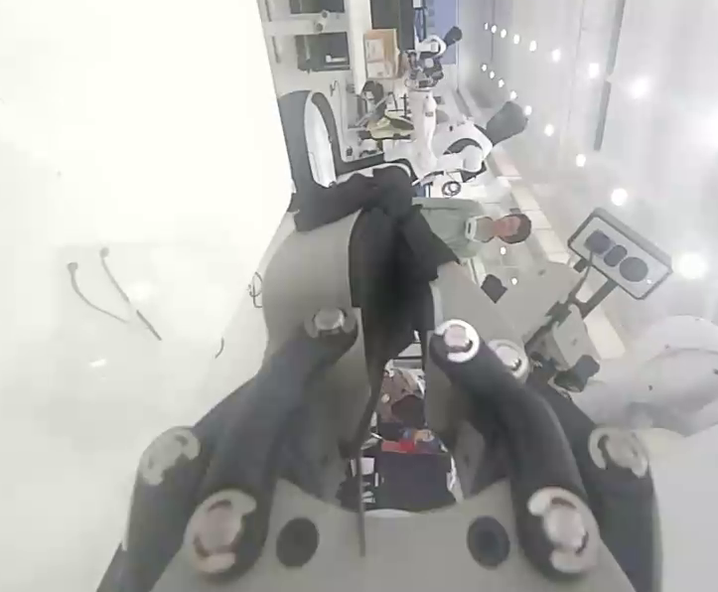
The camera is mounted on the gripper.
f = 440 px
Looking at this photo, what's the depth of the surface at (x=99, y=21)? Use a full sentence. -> The distance between the lens and the surface at (x=99, y=21) is 30.3 centimetres.
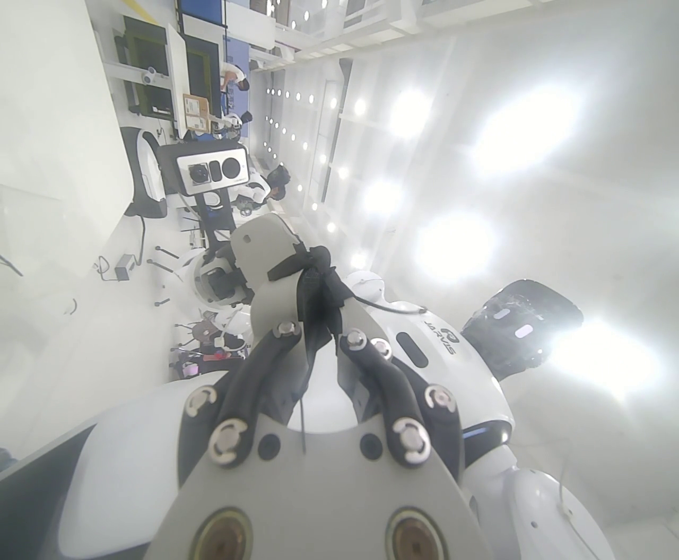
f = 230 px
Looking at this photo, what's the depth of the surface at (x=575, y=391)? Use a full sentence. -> The distance between the lens and the surface at (x=575, y=391) is 254.7 centimetres.
